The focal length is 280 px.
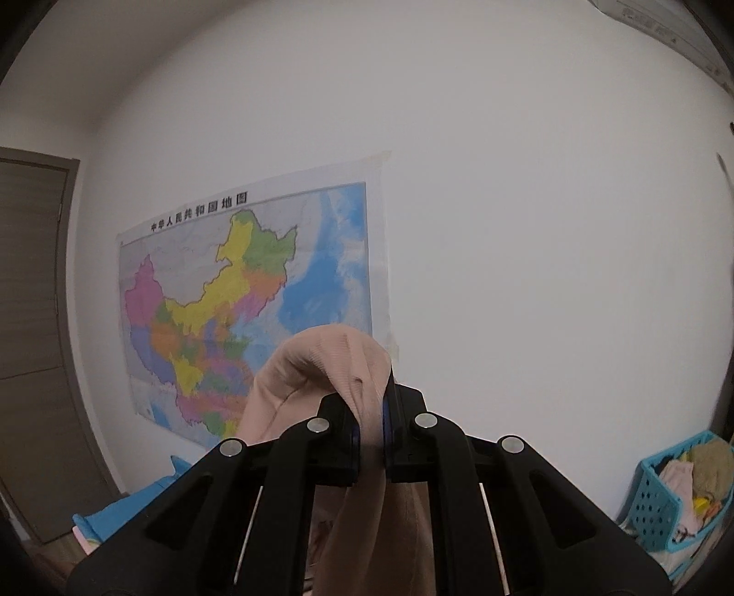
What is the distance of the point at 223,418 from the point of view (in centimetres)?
59.7

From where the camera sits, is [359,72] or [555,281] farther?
[359,72]

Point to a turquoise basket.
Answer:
(661, 509)

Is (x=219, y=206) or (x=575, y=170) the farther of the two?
(x=219, y=206)

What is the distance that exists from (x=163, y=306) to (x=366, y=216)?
2.067 feet

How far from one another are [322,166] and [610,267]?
0.556 meters

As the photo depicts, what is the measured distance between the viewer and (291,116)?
0.511 metres

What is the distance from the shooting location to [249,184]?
1.782 feet

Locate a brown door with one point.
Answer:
(32,321)

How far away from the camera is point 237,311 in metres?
0.561

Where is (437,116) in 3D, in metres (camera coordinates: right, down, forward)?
(0.125, -0.331, 0.426)

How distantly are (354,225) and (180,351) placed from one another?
58.0cm

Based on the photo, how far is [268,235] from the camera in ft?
1.738

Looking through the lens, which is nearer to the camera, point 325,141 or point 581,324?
point 581,324

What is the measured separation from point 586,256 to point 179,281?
898 mm

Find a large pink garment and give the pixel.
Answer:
[321,362]

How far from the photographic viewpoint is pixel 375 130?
0.460m

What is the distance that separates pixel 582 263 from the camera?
0.365 metres

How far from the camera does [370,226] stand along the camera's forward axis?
1.539 ft

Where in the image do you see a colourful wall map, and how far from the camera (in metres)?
(248,303), 0.550 metres

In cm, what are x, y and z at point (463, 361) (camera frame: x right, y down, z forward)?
(15.1, 10.2, 43.1)
